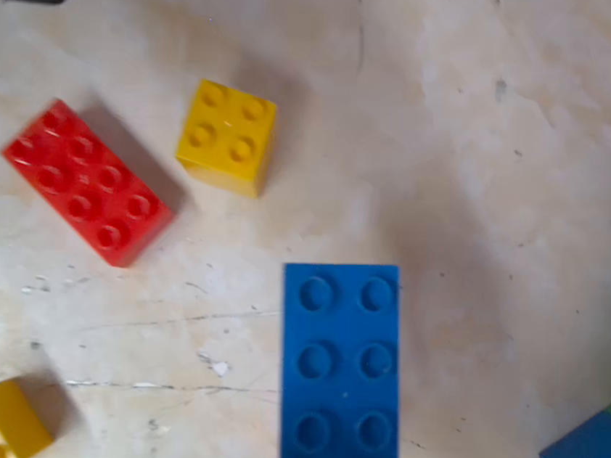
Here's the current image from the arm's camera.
The distance of the oblong red brick at <87, 181> from the square yellow brick at <228, 134> is about 6 cm.
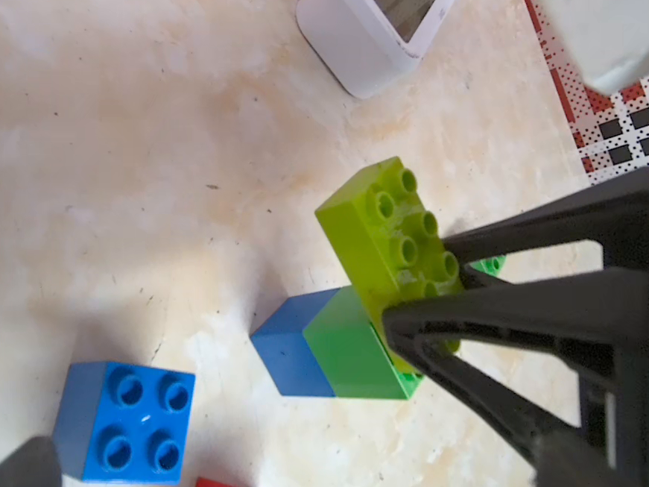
The distance of the green brick at <352, 360> from the blue square brick at <127, 423> is about 8 cm.
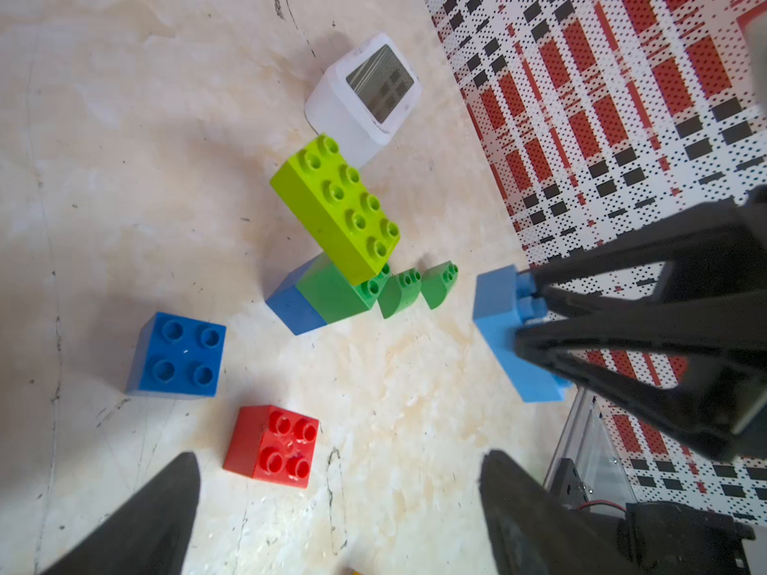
The distance of the red square brick at <273, 447> from the blue square brick at <176, 355> is about 6 cm.
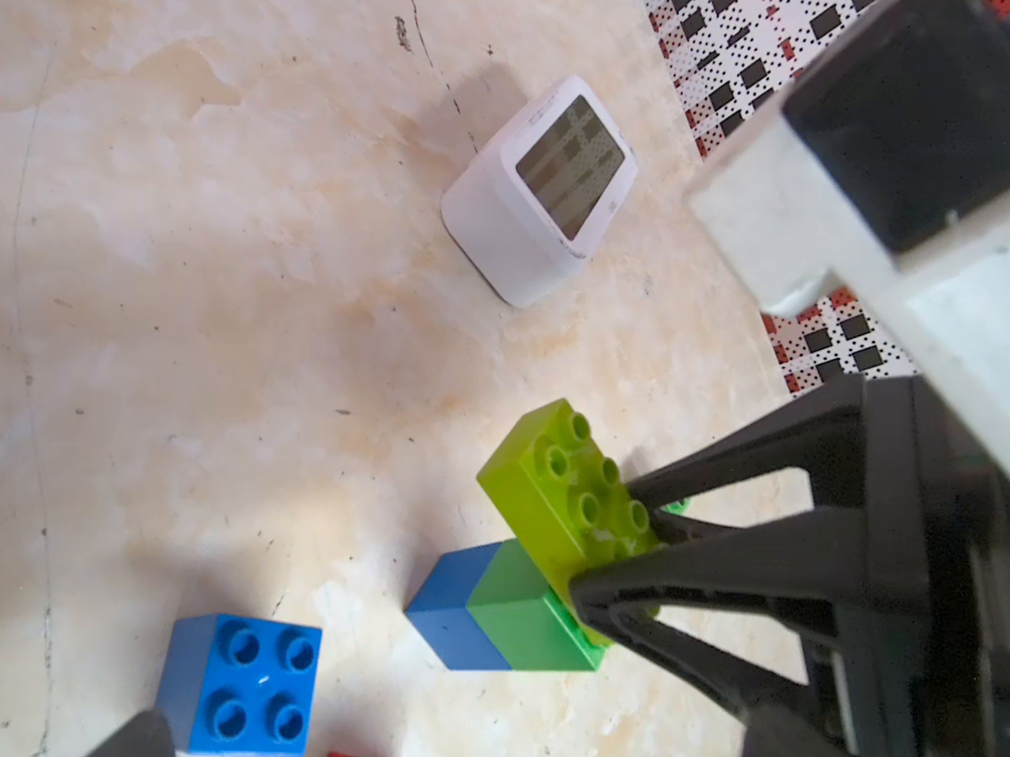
The distance of the blue square brick at <241, 683> from the green square brick at <525, 625> is about 9 cm.
